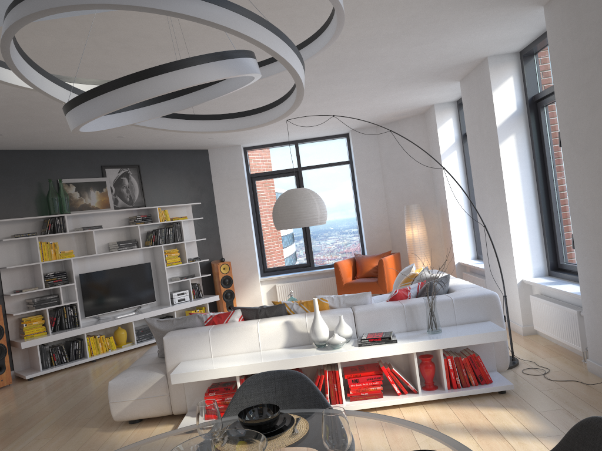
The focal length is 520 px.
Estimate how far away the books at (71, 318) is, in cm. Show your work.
Endpoints: (69, 305), (73, 327)
Actual size ≈ 30.9 cm
Size in the image = √((73 - 69)² + (327 - 305)²) = 22 px
Depth = focal length × actual size / size in the image = 520 × 30.9 / 22 = 730.4 cm
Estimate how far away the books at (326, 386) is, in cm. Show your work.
Endpoints: (325, 365), (327, 402)
Actual size ≈ 29.5 cm
Size in the image = √((327 - 325)² + (402 - 365)²) = 37 px
Depth = focal length × actual size / size in the image = 520 × 29.5 / 37 = 414.6 cm
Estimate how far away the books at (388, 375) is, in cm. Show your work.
Endpoints: (378, 361), (400, 395)
Actual size ≈ 32.1 cm
Size in the image = √((400 - 378)² + (395 - 361)²) = 40 px
Depth = focal length × actual size / size in the image = 520 × 32.1 / 40 = 417.3 cm
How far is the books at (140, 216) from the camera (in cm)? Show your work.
Endpoints: (129, 218), (151, 216)
Actual size ≈ 34.4 cm
Size in the image = √((151 - 129)² + (218 - 216)²) = 22 px
Depth = focal length × actual size / size in the image = 520 × 34.4 / 22 = 813.1 cm
